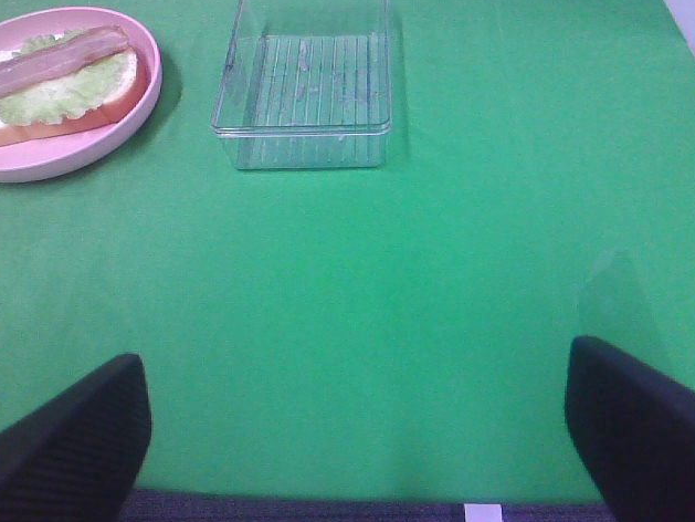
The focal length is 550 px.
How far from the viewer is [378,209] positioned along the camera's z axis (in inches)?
16.02

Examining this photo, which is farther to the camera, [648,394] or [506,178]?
[506,178]

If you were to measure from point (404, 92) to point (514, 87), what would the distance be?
93 mm

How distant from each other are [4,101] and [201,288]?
0.243 meters

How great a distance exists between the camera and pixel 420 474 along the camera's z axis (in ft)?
1.015

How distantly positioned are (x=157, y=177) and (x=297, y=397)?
214mm

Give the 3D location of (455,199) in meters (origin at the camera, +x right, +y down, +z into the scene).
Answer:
(0.080, -0.046, 0.409)

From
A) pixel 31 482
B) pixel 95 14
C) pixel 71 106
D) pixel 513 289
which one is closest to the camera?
pixel 31 482

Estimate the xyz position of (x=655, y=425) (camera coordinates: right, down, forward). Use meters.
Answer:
(0.050, 0.026, 0.091)

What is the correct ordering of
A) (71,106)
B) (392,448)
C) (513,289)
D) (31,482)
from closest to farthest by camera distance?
1. (31,482)
2. (392,448)
3. (513,289)
4. (71,106)

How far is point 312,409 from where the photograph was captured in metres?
0.331

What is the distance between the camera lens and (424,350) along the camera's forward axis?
0.347 m

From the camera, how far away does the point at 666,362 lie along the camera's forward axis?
0.336m

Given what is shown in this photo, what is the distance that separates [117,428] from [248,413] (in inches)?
9.20

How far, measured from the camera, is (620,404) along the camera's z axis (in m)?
0.101

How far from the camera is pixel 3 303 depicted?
0.379 m

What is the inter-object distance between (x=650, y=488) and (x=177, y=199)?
38.3cm

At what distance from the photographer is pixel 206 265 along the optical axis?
0.388 meters

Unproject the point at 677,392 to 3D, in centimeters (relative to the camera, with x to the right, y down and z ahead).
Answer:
(5.5, 2.2, 9.3)

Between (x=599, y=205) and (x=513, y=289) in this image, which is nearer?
(x=513, y=289)

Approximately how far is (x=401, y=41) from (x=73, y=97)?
28.9cm

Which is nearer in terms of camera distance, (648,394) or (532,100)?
(648,394)

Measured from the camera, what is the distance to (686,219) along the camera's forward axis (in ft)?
1.278
